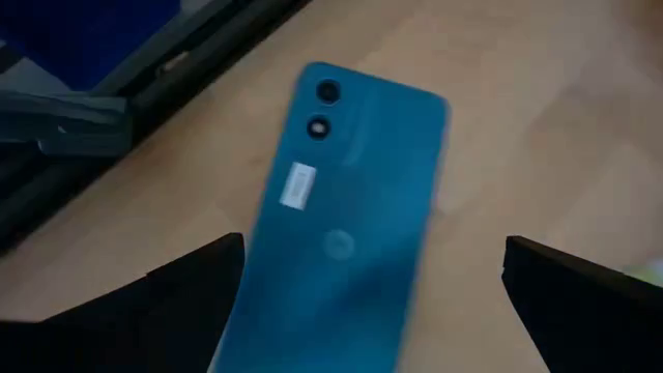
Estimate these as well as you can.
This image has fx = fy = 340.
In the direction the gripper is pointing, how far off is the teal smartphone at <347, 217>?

Approximately 42 mm.

